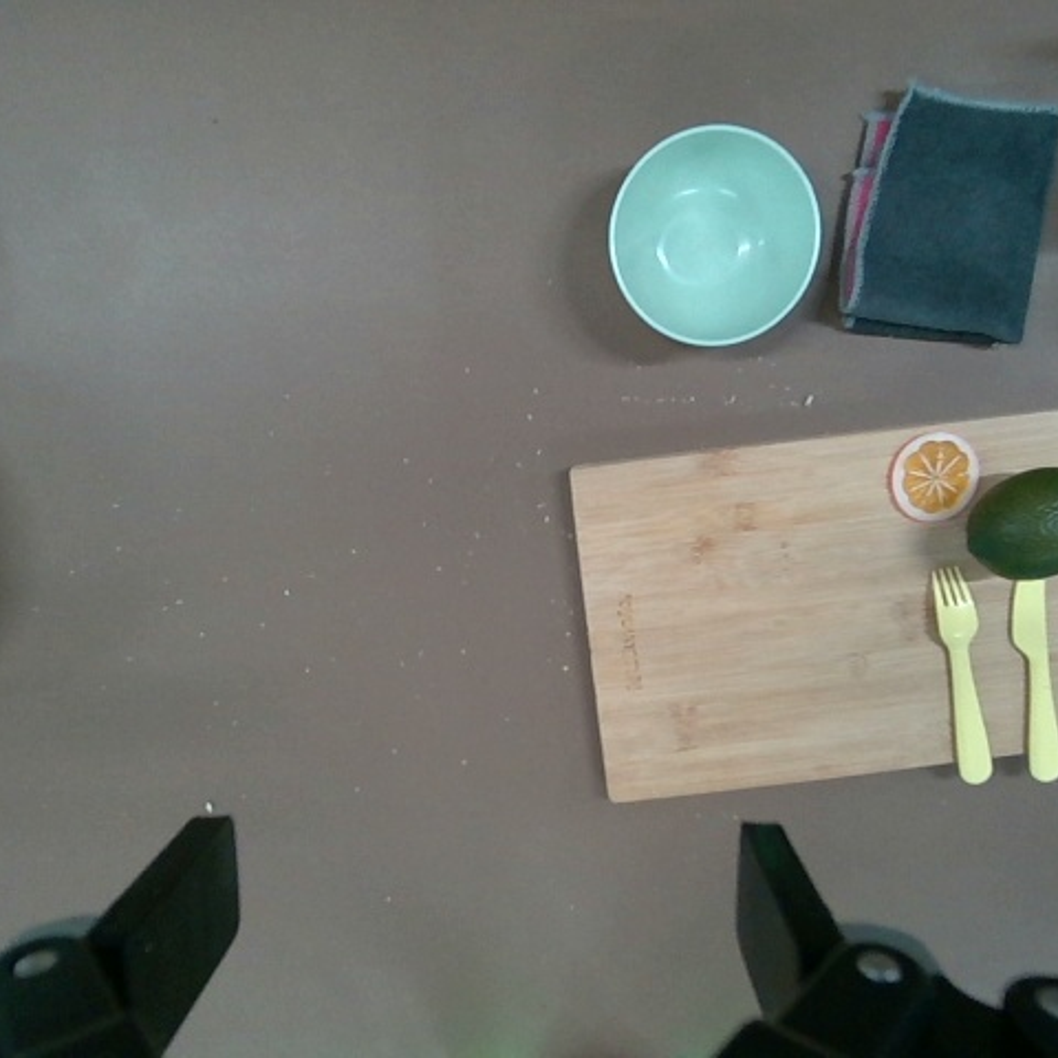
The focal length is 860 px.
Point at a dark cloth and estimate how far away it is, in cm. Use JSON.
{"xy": [951, 184], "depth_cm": 50.8}
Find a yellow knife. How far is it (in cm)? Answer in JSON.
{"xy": [1039, 677], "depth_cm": 57.1}
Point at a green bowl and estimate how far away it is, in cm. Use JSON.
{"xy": [713, 234], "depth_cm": 51.6}
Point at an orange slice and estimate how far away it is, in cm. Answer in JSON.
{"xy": [937, 472], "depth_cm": 54.2}
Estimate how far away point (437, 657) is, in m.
0.59
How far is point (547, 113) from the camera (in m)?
0.52
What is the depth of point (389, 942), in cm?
63.6
